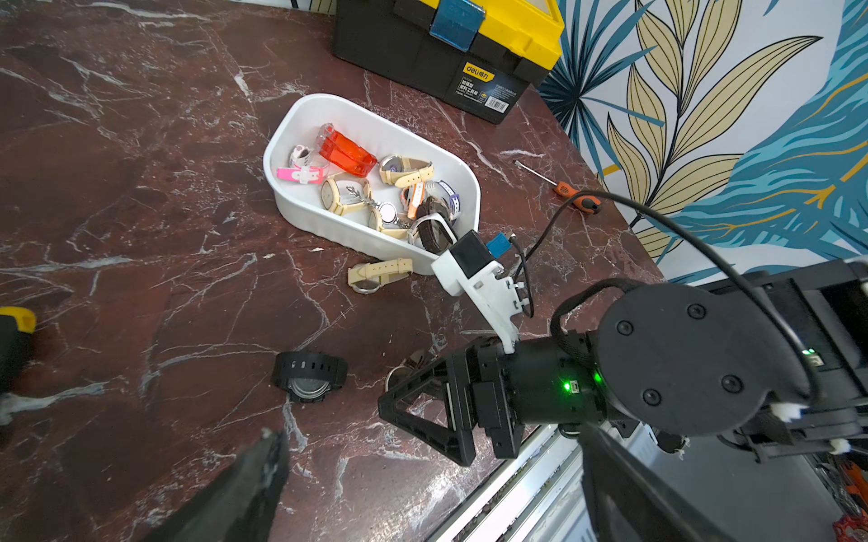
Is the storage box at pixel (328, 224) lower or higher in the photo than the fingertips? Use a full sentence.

The storage box at pixel (328, 224) is higher in the photo.

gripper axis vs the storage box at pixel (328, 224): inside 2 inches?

no

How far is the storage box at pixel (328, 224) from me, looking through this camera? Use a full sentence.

The storage box at pixel (328, 224) has a depth from the camera of 12.7 inches.

